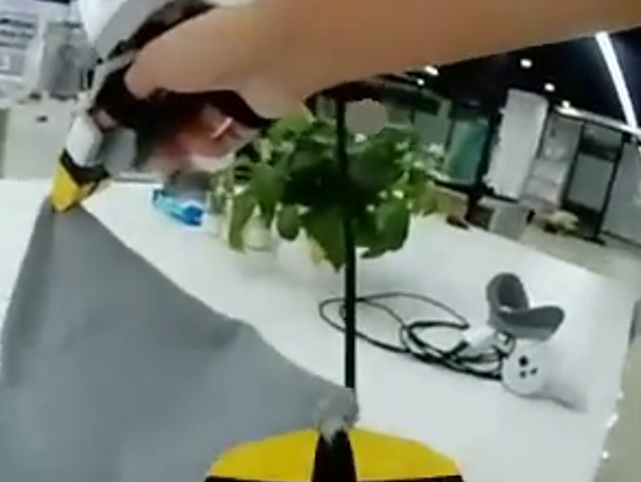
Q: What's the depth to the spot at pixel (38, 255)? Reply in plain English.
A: Maybe 31 cm.
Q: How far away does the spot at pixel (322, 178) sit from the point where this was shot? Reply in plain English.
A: Looks like 73 cm.
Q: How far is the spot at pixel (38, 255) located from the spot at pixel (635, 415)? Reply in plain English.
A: I'd say 308 cm.
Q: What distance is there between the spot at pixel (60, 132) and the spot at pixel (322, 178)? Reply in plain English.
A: roughly 240 cm
